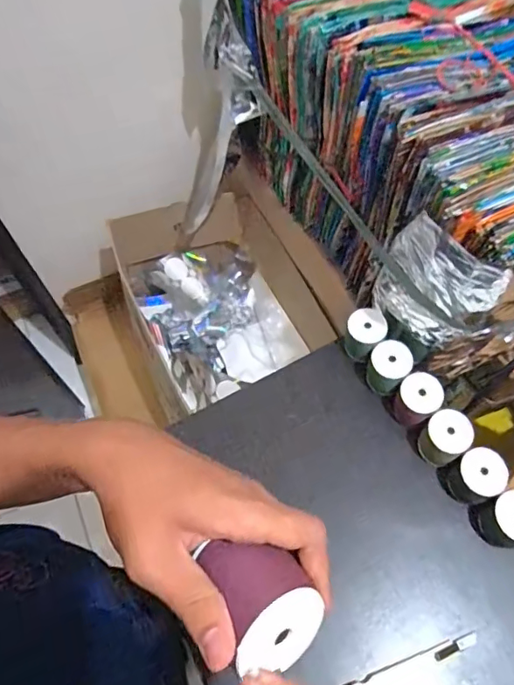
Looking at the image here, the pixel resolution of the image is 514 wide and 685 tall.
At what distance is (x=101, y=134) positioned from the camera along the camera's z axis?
37.81 inches

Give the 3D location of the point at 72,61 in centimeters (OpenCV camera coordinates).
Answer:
(-27.6, -43.4, 77.3)

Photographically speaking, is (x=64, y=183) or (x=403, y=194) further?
(x=64, y=183)

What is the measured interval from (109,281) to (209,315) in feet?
1.19

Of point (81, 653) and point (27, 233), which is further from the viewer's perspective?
point (27, 233)

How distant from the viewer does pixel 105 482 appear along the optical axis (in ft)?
1.00

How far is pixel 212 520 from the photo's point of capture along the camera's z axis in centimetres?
29.2

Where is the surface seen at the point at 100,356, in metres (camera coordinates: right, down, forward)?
(-0.407, 0.024, 1.423)

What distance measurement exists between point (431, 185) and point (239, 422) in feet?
1.34

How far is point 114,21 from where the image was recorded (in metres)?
0.71

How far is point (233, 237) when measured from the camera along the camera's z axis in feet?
3.91

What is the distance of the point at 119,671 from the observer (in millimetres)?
387

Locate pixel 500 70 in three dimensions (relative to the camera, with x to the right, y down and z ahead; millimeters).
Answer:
(285, -320, 531)

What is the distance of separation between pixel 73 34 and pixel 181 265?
48.5 centimetres

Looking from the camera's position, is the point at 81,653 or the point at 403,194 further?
the point at 403,194

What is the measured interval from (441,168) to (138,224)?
2.629 feet

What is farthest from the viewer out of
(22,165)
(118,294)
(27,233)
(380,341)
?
(118,294)

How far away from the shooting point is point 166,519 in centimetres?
29.4

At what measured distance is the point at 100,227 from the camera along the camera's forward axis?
45.14 inches

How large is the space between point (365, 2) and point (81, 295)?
0.96 metres

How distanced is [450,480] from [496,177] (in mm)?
395

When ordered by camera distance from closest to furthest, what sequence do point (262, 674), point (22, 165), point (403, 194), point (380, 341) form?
point (262, 674) → point (403, 194) → point (380, 341) → point (22, 165)

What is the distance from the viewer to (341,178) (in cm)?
68.4
